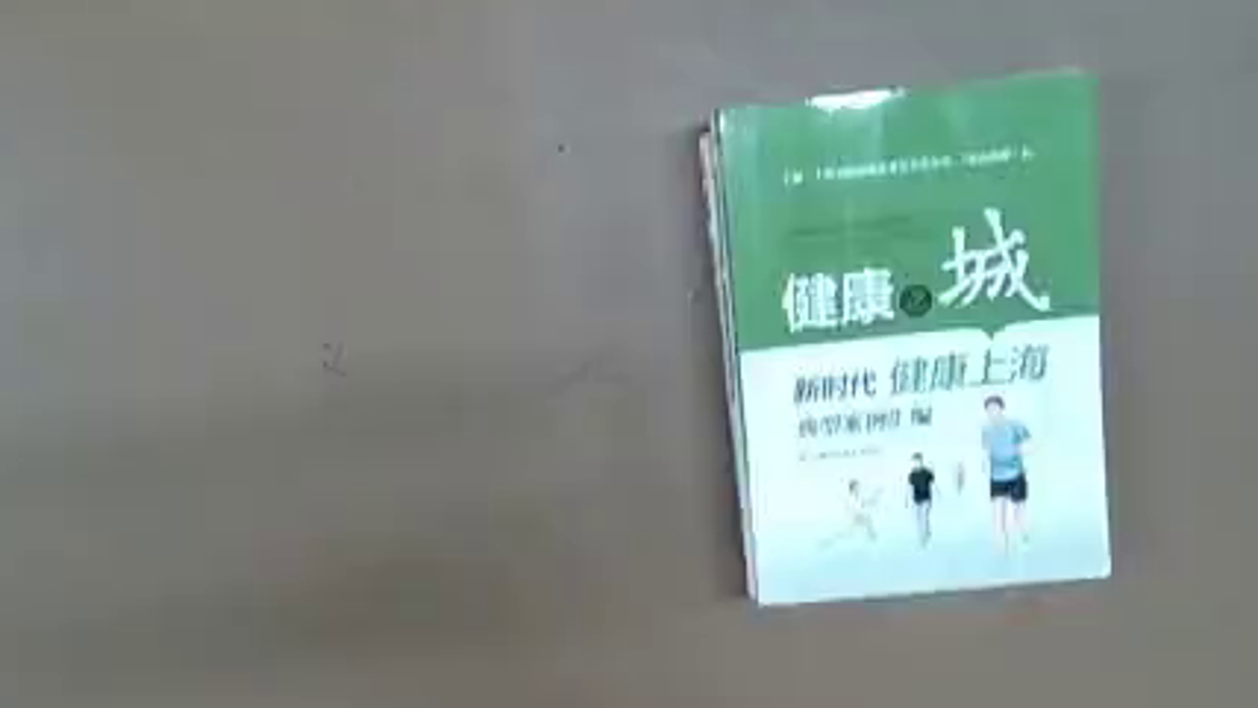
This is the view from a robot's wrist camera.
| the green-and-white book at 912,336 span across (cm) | 18.0 |
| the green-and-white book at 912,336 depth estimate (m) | 0.537 |
